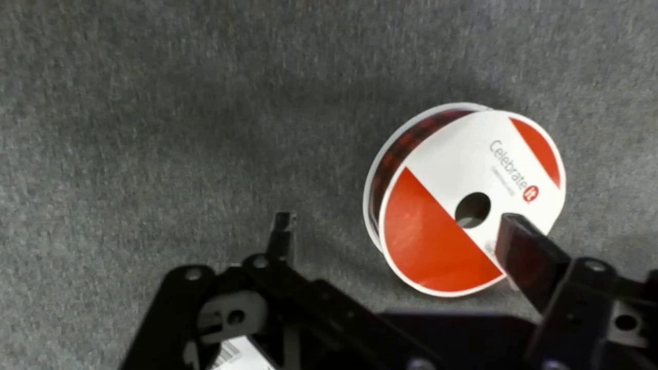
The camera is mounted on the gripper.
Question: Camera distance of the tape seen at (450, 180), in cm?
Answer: Approximately 17.6 cm.

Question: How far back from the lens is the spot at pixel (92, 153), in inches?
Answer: Approximately 6.5 in.

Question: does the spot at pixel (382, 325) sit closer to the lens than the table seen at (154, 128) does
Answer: Yes.

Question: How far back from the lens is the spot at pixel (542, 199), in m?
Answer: Approximately 0.190 m.

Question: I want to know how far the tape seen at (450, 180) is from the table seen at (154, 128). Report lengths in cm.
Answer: Approximately 13.6 cm.

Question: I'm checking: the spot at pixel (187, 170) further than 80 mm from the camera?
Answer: Yes.

